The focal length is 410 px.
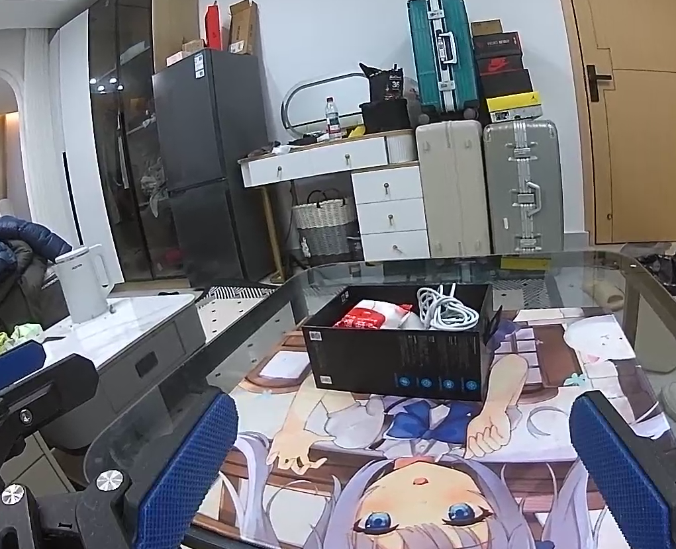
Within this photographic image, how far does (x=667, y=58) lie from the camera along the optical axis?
4.829 ft

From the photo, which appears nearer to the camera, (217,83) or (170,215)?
(217,83)

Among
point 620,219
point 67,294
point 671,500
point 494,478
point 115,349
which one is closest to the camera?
point 671,500

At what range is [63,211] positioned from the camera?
289.0cm

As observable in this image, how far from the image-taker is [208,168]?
222.6cm

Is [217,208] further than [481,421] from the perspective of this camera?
Yes

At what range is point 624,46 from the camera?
1.570m

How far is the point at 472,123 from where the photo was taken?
1673 millimetres

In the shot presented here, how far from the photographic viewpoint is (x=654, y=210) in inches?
71.04

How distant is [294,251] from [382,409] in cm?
221.6

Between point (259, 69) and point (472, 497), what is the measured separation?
9.026ft

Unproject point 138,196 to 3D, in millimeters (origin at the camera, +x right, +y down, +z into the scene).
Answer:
(-1448, -549, 2636)

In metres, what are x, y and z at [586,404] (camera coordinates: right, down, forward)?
(0.061, 0.033, 0.084)

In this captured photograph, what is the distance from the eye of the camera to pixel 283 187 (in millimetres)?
2534

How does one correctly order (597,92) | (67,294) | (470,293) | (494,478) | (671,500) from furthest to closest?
(597,92) → (67,294) → (470,293) → (494,478) → (671,500)

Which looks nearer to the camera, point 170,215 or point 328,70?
point 328,70

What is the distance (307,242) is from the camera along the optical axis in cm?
229.2

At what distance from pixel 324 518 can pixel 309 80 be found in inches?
99.11

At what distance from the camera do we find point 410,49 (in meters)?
2.059

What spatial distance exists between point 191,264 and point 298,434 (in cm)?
237.4

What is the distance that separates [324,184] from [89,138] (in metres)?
1.988

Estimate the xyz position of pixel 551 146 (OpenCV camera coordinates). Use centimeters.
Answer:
(90.9, -56.8, 152.6)

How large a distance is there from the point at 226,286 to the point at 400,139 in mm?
1353
